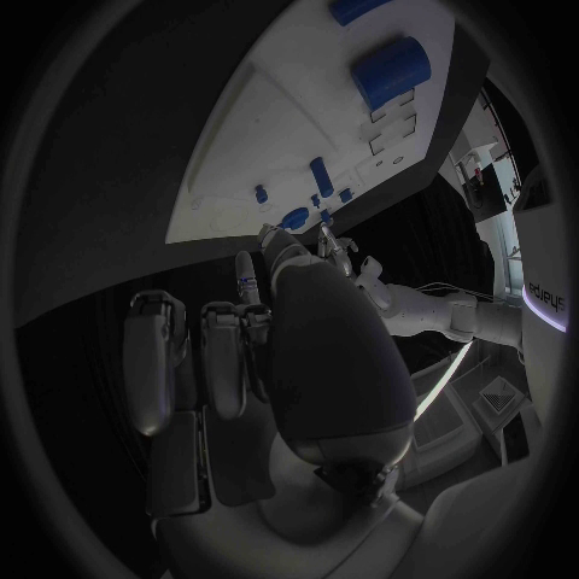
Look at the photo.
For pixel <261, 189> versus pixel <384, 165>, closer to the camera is pixel <261, 189>.
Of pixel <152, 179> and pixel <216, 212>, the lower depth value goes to pixel <152, 179>.
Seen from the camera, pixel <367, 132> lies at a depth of 0.142 metres.
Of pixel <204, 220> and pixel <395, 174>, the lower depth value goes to pixel <204, 220>.
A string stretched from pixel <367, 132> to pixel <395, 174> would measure 0.233 metres.
